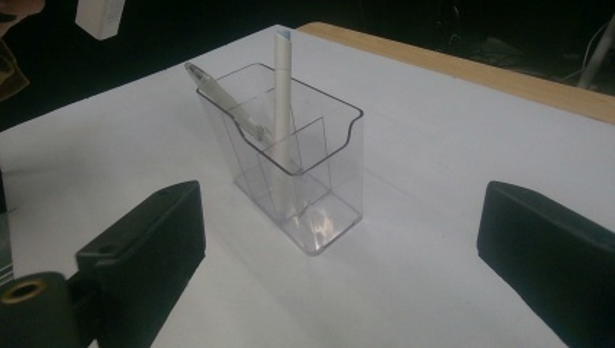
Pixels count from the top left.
Question: If I'm looking through this camera, how far away is the point at x=209, y=258? In m, please. Just the number.
Answer: 0.253

Question: I'd like the distance from the camera to the white stick at x=282, y=94. In m, please. Just the number.
Answer: 0.244

Question: Which one is more in the foreground, the point at x=538, y=148 or the pen at x=219, y=90?
Answer: pen at x=219, y=90

Question: Say which is nearer to the lens: the point at x=441, y=213 or the point at x=417, y=87.
Answer: point at x=441, y=213

Question: How far does the white stick at x=282, y=94 sit from the pen at x=219, y=90? In m, please. Just the number.
Answer: 0.048

